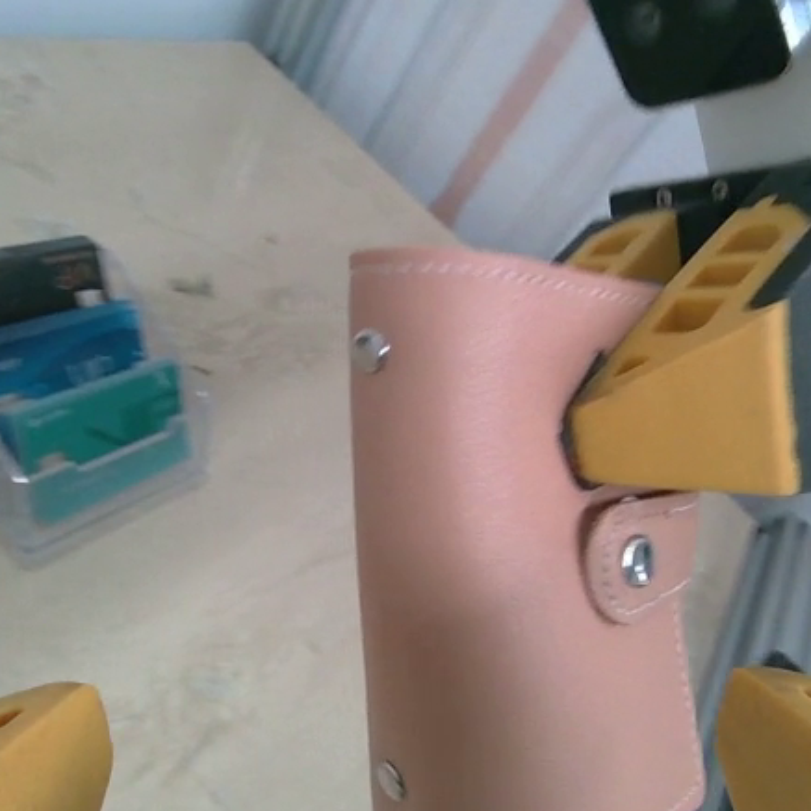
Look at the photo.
The shiny metal snap at 639,548 is the target. Which way does the blue card at 41,357 have to move in the image to reach it, right or left? Answer: right
do the fingertips overshoot the shiny metal snap at 639,548 when the gripper goes 50 millimeters forward? Answer: yes
quick depth q: does the shiny metal snap at 639,548 need to go farther from the cam or closer to the cam to get to the blue card at 41,357? Answer: farther
